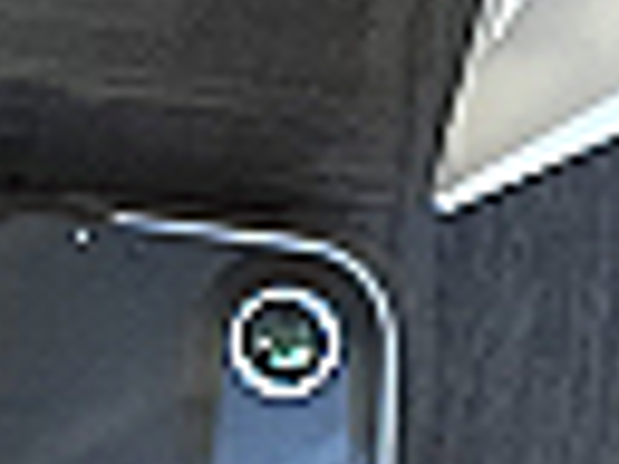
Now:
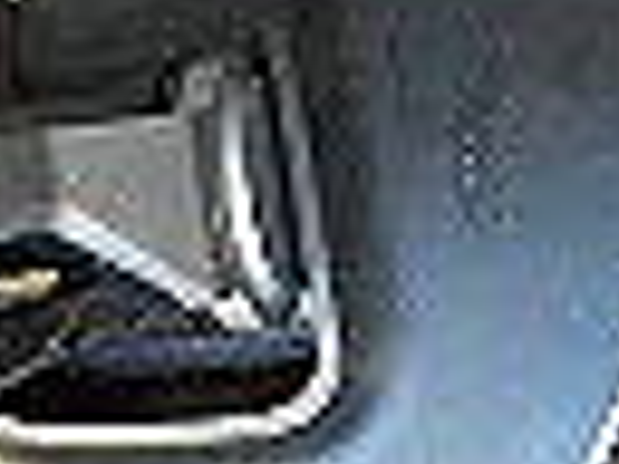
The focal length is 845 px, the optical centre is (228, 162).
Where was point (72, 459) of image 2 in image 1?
out of view
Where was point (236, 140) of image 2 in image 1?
out of view
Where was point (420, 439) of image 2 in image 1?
out of view
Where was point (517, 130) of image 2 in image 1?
out of view
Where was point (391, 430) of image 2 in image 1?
out of view
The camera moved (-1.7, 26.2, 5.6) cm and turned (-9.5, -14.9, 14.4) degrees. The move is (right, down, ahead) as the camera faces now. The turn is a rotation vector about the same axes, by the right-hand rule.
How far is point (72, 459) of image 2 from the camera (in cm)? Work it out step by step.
Match in image 1: out of view, so can't triangulate
Estimated depth ≈ 44.7 cm
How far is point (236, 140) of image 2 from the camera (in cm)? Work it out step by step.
Match in image 1: out of view, so can't triangulate
Estimated depth ≈ 33.8 cm
